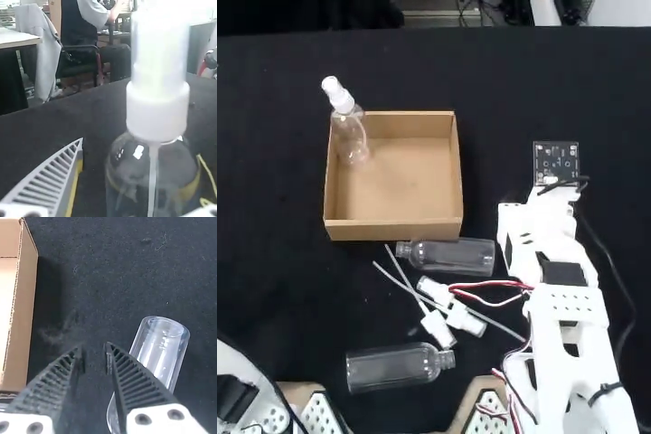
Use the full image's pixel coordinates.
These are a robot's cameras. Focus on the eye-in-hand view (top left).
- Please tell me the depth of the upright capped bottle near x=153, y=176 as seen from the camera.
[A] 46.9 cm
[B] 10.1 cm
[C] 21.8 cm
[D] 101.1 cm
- B
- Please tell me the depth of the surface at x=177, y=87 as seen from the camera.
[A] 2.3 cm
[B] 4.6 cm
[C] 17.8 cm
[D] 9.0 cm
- D
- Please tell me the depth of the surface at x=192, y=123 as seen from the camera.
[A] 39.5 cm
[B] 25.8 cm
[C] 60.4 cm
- B
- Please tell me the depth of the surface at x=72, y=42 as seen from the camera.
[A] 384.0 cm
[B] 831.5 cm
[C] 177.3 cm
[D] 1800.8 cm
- C
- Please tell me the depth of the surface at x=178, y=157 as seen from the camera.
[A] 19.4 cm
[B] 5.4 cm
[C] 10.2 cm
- C
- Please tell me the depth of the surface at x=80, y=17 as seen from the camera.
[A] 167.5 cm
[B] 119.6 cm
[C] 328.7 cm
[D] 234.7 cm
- A
